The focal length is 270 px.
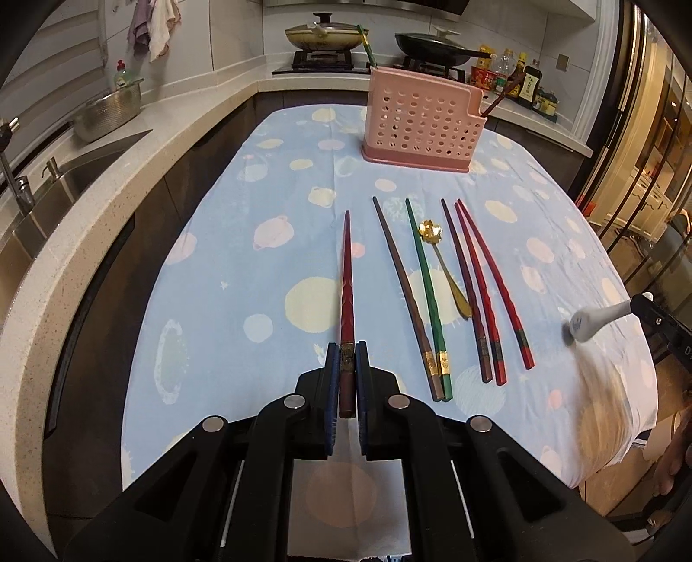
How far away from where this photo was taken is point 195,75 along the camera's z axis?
0.551 metres

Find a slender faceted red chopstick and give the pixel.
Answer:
(346, 294)

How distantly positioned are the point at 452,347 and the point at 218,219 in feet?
0.919

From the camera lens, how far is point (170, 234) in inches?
14.92

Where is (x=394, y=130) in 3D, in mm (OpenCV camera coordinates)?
(69, -218, 338)

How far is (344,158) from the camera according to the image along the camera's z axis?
0.378m

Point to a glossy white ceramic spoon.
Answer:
(599, 321)

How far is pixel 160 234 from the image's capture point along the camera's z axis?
0.349 m

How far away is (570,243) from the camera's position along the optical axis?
1.029 ft

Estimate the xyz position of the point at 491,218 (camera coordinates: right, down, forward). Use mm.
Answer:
(198, -85, 320)

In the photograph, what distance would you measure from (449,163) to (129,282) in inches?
20.35

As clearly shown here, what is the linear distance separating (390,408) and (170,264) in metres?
0.266

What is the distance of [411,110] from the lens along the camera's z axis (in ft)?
1.015

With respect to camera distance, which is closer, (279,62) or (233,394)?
(233,394)

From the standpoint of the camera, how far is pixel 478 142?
50.2 centimetres

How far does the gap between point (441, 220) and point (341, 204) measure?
0.123 metres

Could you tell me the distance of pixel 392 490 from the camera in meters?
0.135

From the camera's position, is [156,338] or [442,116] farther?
[442,116]

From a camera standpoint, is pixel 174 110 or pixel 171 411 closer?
pixel 171 411
